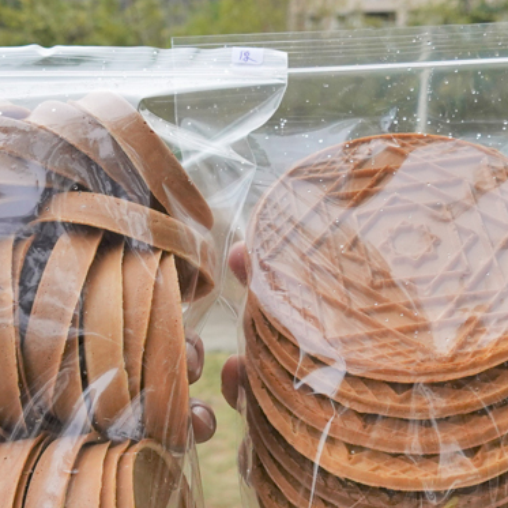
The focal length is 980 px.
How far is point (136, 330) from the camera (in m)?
0.308
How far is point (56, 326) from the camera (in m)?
0.305
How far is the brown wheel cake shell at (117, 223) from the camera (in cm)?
31.9
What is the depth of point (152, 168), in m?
0.338
